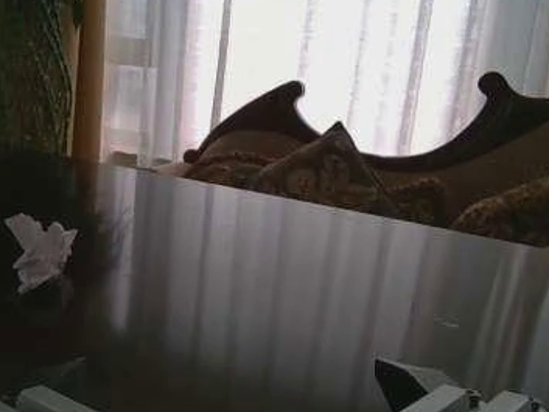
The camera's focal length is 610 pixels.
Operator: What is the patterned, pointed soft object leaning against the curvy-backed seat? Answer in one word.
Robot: Cushion
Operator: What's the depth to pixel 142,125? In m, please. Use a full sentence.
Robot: Relative to the camera, pixel 142,125 sits at a depth of 2.77 m.
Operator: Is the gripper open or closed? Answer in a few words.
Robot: It is open
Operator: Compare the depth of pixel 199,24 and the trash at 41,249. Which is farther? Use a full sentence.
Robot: Of the two, pixel 199,24 and the trash at 41,249, the farther is pixel 199,24.
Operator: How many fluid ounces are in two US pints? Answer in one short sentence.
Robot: Two US pints hold 32 US fluid ounces.
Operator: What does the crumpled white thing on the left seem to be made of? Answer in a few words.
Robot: Thin paper or tissue
